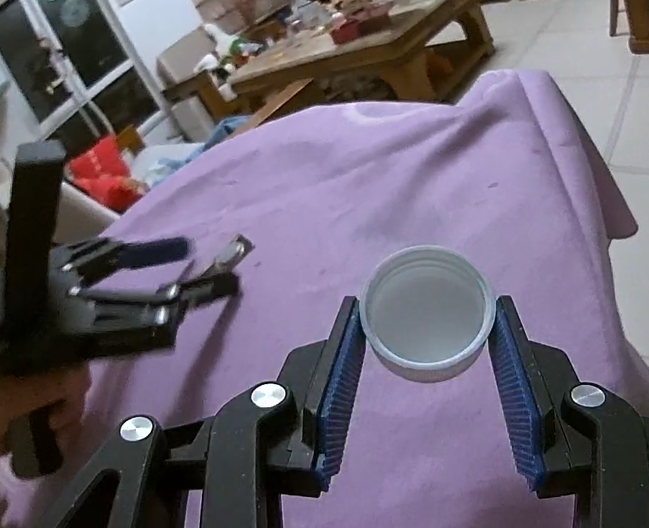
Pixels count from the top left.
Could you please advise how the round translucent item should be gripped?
Gently, by opposite sides
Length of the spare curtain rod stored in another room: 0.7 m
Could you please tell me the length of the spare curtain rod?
The spare curtain rod is 0.7 m long.
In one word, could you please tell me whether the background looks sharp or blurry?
Blurry
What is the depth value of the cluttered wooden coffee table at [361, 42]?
I'd say 176.2 centimeters.
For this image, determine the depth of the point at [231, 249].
Roughly 31.7 centimeters.
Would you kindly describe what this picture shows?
Two black grippers are over a surface covered in purple cloth, one of them by a round whitish translucent item and the other by a small metallic object, with a cluttered wooden table in the background.
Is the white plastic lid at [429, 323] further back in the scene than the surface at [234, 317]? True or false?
False
